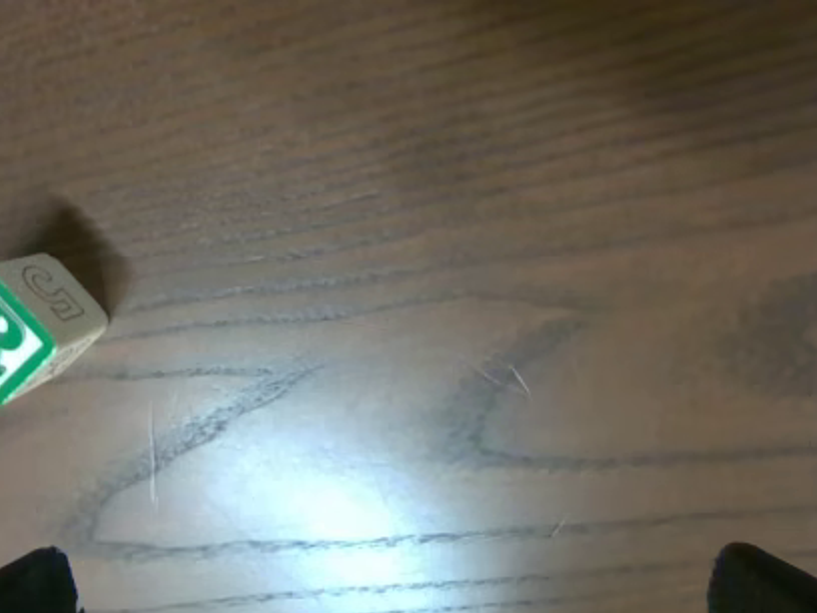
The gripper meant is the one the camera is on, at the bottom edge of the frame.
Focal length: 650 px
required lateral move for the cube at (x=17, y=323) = left
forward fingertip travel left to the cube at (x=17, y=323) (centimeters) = 9
